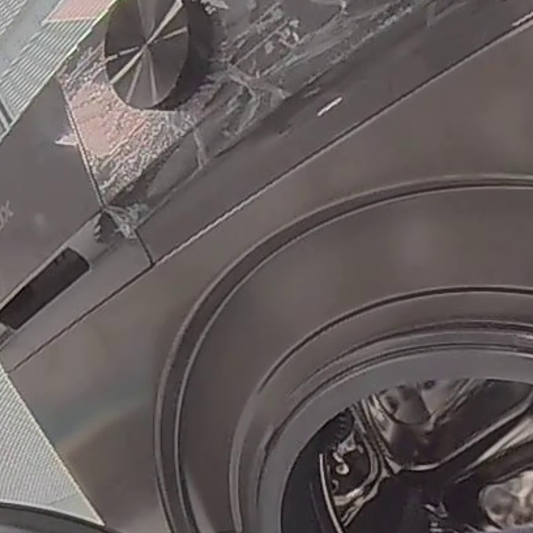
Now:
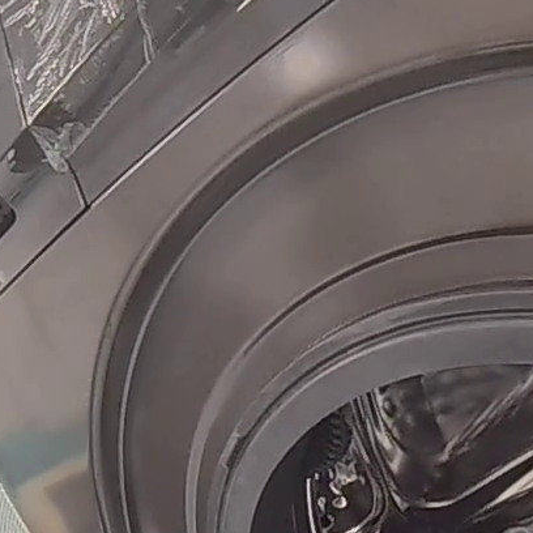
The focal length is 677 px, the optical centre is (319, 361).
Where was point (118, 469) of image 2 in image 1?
[173, 456]
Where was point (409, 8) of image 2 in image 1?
[389, 148]
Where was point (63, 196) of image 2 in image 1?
[132, 257]
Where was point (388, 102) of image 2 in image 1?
[376, 207]
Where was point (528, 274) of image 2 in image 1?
[473, 320]
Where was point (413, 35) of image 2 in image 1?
[392, 166]
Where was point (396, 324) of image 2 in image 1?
[386, 352]
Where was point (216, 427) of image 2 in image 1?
[255, 422]
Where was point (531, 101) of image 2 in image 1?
[471, 211]
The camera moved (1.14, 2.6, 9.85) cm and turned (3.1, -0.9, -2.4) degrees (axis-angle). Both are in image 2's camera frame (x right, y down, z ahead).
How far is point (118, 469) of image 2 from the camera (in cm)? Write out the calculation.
Match in image 1: (173, 456)
Lens distortion: too large to triangulate
Depth by eye: about 32.9 cm
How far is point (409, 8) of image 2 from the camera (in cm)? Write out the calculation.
Match in image 1: (389, 148)
Lens distortion: too large to triangulate
Depth by eye: about 17.0 cm
